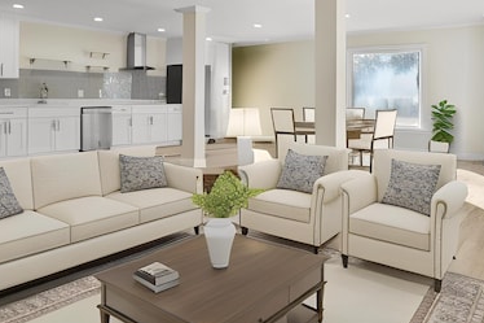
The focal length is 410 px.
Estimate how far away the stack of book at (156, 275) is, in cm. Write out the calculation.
Endpoints: (133, 277), (179, 277)
Real size ≈ 21.8 cm
Apparent size = 179 − 133 = 46 px
Depth = focal length × real size / apparent size = 410 × 21.8 / 46 = 194.3 cm
